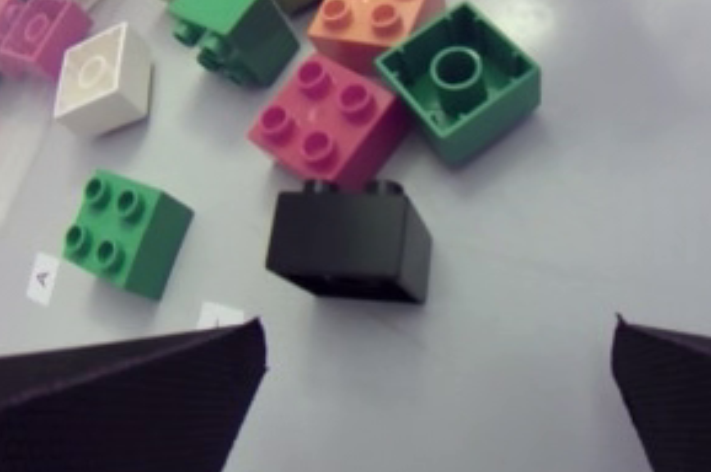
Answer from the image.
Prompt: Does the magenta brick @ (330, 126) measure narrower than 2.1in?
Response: Yes.

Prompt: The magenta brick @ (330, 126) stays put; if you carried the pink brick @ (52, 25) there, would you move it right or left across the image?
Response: right

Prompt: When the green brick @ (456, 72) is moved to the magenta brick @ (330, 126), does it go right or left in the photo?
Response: left

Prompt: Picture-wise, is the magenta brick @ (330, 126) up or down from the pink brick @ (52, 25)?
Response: down

